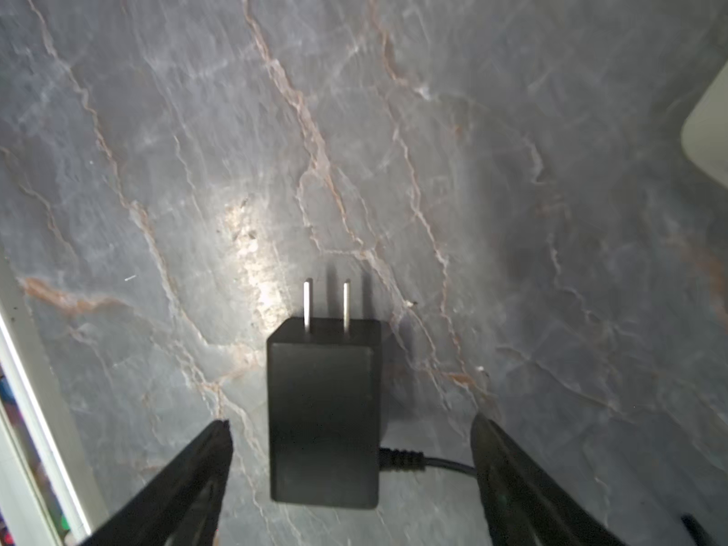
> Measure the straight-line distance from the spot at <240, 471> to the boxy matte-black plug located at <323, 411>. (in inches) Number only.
2.4
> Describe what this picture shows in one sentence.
A black power adapter with two metal prongs and a cable lies on a grey marbled surface between two dark gripper fingers.
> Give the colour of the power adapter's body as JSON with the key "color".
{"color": "black"}
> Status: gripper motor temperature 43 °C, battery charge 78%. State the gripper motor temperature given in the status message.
The gripper motor temperature is 43 °C.
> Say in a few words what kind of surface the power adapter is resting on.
On a grey, veined marble-like surface.
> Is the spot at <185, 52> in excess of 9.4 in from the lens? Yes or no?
No
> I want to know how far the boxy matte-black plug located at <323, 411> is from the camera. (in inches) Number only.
3.7
